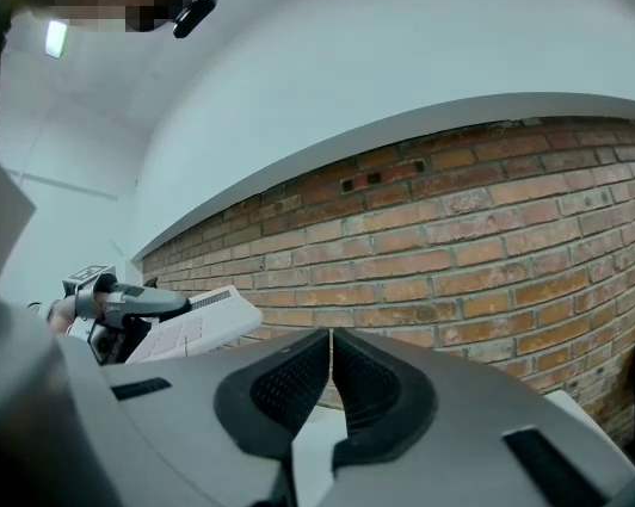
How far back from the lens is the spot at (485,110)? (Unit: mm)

215

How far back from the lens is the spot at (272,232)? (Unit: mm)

596

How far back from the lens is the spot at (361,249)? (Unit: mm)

442

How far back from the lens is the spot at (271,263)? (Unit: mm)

590

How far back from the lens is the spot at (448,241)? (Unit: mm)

339

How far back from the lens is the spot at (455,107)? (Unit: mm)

231

